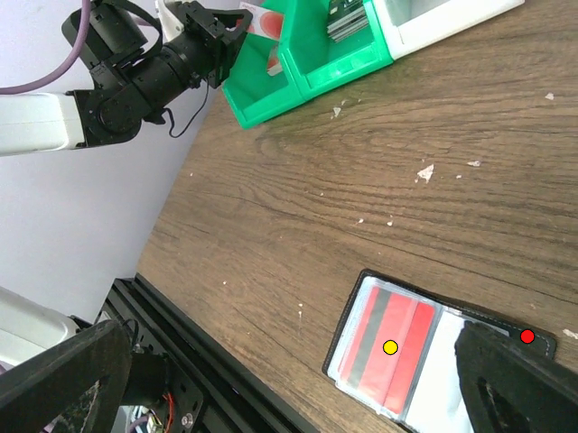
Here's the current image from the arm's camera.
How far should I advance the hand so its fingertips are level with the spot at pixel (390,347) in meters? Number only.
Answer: 0.140
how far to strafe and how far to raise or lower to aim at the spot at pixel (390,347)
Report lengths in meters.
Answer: right: 0.079 and down: 0.143
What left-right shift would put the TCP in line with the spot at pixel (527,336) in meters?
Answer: right: 0.158
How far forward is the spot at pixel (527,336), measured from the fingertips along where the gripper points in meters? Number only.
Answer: 0.107
